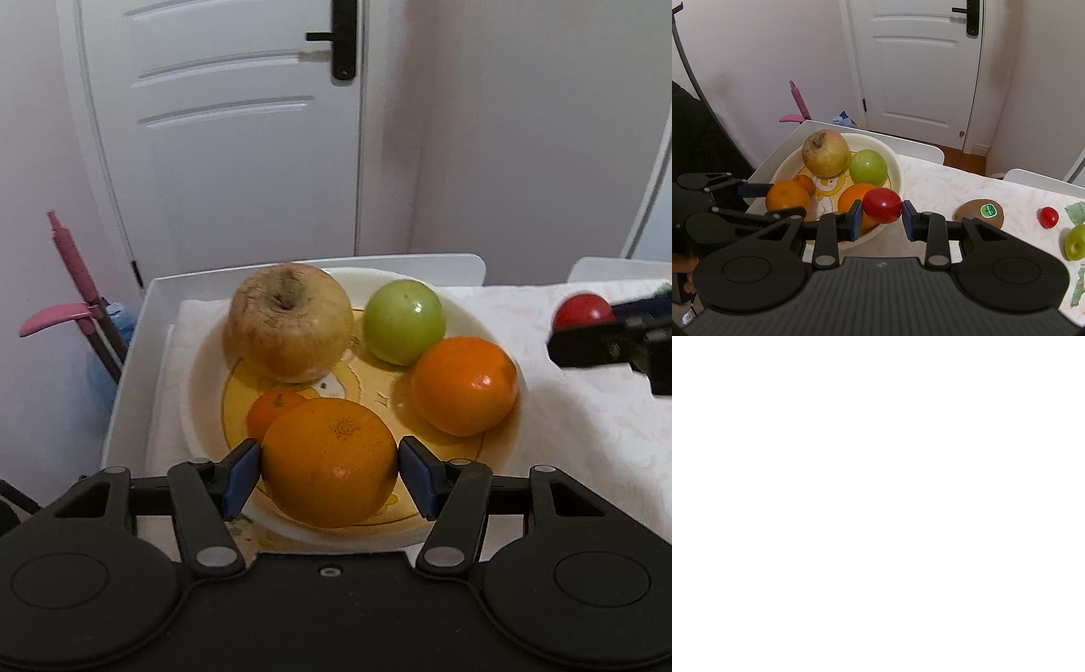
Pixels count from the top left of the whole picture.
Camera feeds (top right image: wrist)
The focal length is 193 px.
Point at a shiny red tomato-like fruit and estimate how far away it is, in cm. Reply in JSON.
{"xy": [882, 205], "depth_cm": 12.6}
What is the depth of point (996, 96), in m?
0.859
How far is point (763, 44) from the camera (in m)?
0.558
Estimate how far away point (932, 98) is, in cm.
107.0
